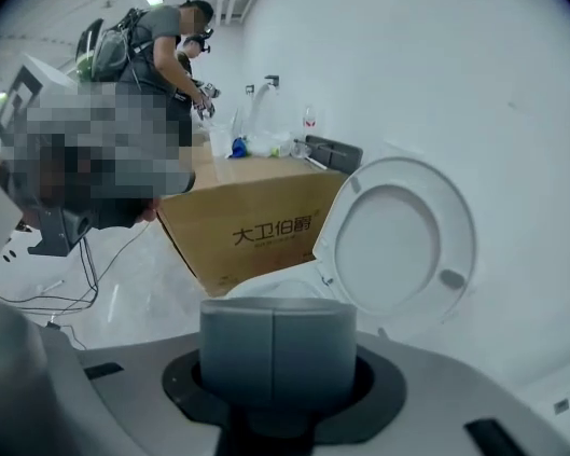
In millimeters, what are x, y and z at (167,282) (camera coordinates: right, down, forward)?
(-758, 337, 880)

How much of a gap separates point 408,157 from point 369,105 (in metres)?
0.498

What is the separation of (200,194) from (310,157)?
48.0cm

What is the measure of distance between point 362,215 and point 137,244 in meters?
1.599

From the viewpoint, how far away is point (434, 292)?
19.5 centimetres

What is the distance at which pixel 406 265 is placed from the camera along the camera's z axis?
10.14 inches

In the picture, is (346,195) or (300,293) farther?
(300,293)

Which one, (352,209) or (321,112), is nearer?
(352,209)

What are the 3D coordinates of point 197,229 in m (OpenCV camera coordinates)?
(-0.309, 0.000, 0.540)

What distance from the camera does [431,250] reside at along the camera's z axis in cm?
21.2

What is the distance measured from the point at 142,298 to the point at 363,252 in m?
1.222

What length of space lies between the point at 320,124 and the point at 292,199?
1.732 feet

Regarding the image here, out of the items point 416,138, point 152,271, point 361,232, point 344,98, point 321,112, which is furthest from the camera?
point 152,271

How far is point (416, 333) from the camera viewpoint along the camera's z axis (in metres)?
0.214

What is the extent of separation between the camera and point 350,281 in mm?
402

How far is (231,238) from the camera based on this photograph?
624 millimetres

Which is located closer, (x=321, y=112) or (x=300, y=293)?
(x=300, y=293)

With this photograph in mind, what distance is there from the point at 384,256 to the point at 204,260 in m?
0.650

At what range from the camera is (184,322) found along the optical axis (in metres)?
0.711

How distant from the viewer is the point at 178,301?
31.41 inches

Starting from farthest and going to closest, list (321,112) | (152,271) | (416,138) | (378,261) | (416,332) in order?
1. (152,271)
2. (321,112)
3. (416,138)
4. (378,261)
5. (416,332)

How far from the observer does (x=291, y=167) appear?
604mm

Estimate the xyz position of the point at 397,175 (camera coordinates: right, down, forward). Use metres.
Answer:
(0.203, -0.101, 0.259)
